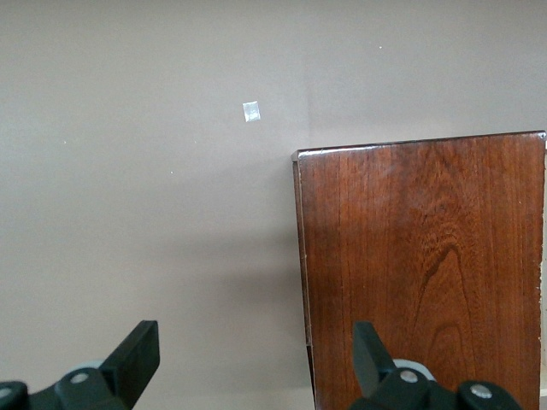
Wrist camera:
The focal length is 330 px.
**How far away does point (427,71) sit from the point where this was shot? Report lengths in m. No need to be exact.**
0.52 m.

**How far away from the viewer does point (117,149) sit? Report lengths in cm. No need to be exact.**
54 cm.

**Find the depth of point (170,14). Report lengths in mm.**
512 mm.

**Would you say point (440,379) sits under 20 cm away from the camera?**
No.

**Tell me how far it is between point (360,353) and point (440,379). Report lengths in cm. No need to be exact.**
31 cm.

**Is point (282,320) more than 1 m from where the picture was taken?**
No.

